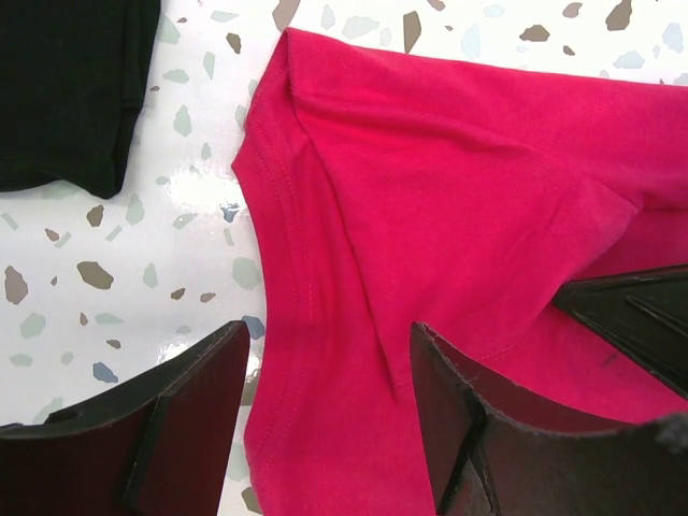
In this picture, the cloth @ (435, 192) is left of the gripper or right?
=> right
what is distance of the cloth @ (435, 192) to the camera
(in meters) A rough figure will do. Leave out the unit.
=> 0.24
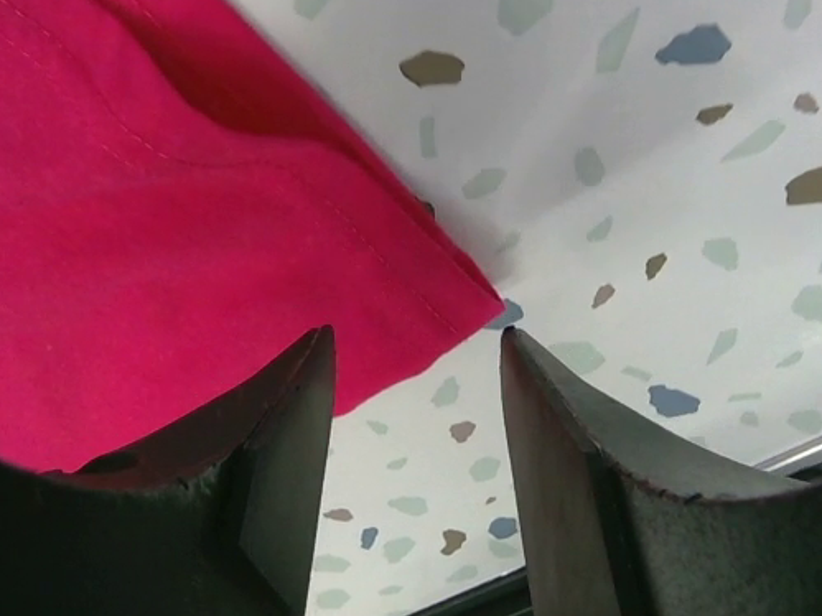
In this picture, the fabric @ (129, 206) is left of the gripper or right?
=> left
what is distance of the fabric to the camera
(in meters) A rough figure will do. Leave out the unit.
=> 0.16
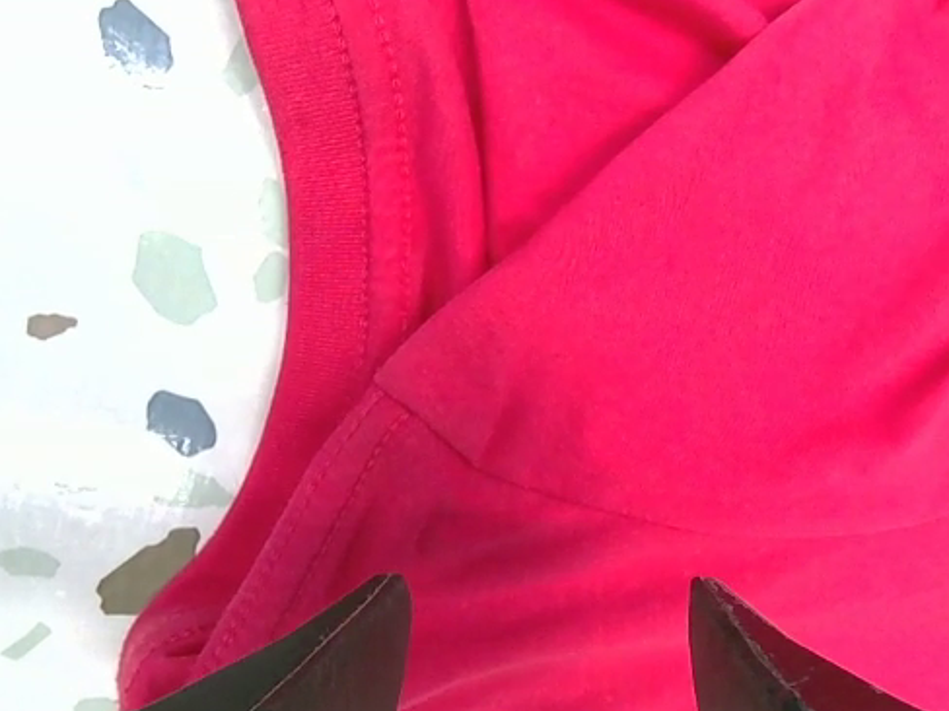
In this picture, the fabric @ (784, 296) is left of the gripper or right?
=> right
what is distance of the fabric to the camera
(in meters) A rough figure will do. Leave out the unit.
=> 0.20
